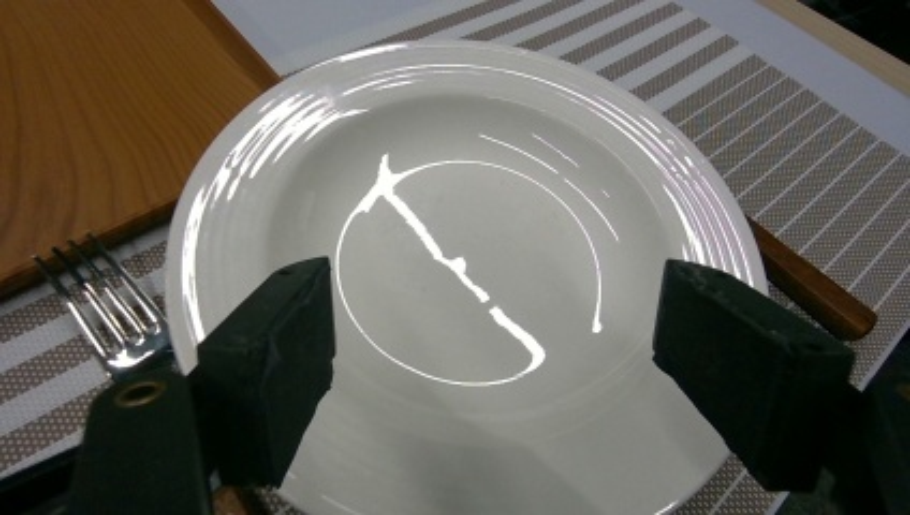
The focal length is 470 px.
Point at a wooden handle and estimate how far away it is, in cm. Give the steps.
Location: (825, 301)
Opposite edges: (792, 296), (815, 268)
Apparent span = √((815 − 792)² + (296 − 268)²) = 36 px
Actual span ≈ 1.6 cm
Depth = focal length × actual span ÷ apparent span = 470 × 1.6 ÷ 36 = 20.9 cm
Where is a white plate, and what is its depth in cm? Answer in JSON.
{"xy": [496, 194], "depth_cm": 21.1}
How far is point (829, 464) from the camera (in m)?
0.063
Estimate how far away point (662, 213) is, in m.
0.193
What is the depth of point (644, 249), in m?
0.190
